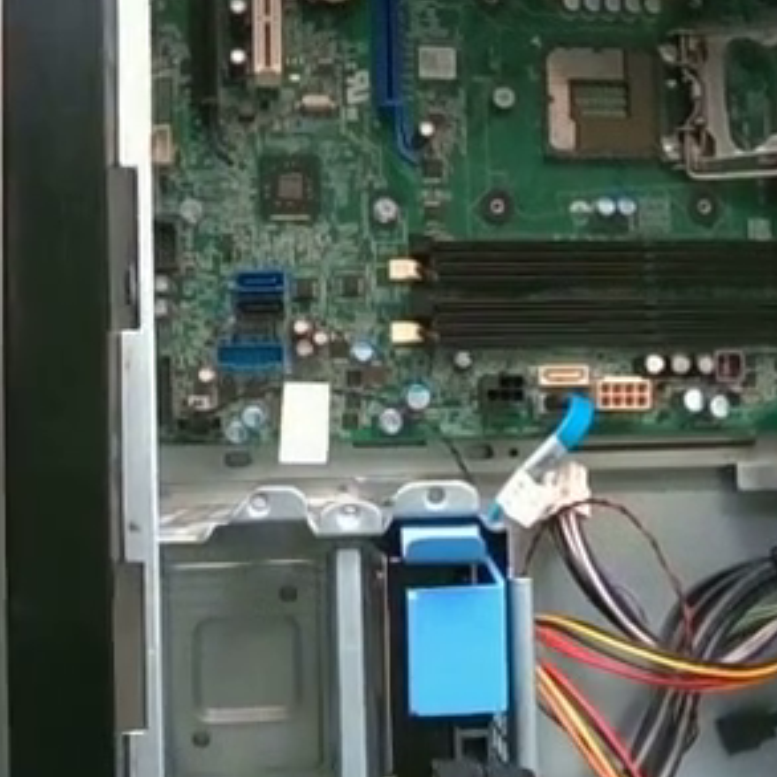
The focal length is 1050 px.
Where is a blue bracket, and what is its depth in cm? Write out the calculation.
Position in the image: (457, 624)
Opposite edges: (450, 522), (462, 713)
Apparent size = sqrt((462 - 450)^2 + (713 - 522)^2) = 191 px
Physical size: about 4.0 cm
Distance = focal length * physical size / apparent size = 1050 * 4.0 / 191 = 22.0 cm
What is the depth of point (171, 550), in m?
0.358
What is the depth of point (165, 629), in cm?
35.7
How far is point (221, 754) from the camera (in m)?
0.357
